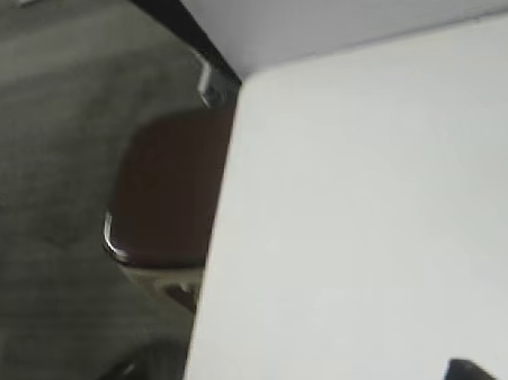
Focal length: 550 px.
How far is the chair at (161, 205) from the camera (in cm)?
93.1
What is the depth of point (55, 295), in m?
1.558
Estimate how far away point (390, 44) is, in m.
0.508
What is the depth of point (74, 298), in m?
1.520
